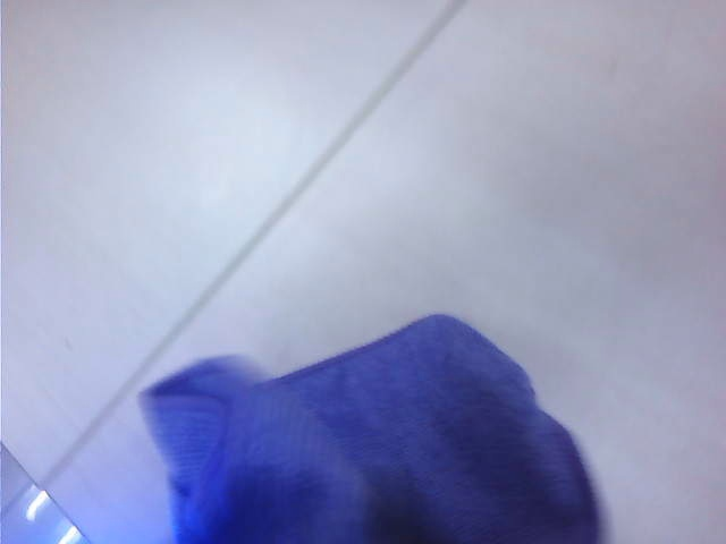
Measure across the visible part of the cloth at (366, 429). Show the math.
True size ≈ 20.3 cm
Edges: (150, 429), (564, 429)
Size in the image = 564 − 150 = 414 px
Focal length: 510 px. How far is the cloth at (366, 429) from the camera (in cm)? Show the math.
Depth = focal length × true size ÷ size in the image = 510 × 20.3 ÷ 414 = 25.0 cm
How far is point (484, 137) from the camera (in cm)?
29.1
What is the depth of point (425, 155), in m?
0.29
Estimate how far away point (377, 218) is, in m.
0.28
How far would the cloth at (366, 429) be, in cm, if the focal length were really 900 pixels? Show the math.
Depth = focal length × true size ÷ size in the image = 900 × 20.3 ÷ 414 = 44.1 cm
